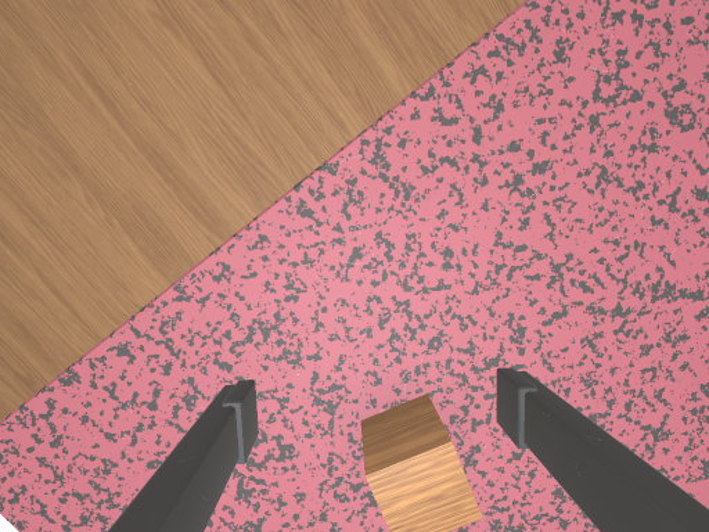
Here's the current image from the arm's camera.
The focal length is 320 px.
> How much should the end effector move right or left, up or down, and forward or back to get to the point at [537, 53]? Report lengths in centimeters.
right 11; up 18; forward 9
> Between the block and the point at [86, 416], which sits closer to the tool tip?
block
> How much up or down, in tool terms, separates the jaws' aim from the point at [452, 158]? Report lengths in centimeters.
up 11
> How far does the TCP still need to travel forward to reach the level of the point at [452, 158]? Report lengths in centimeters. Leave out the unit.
9
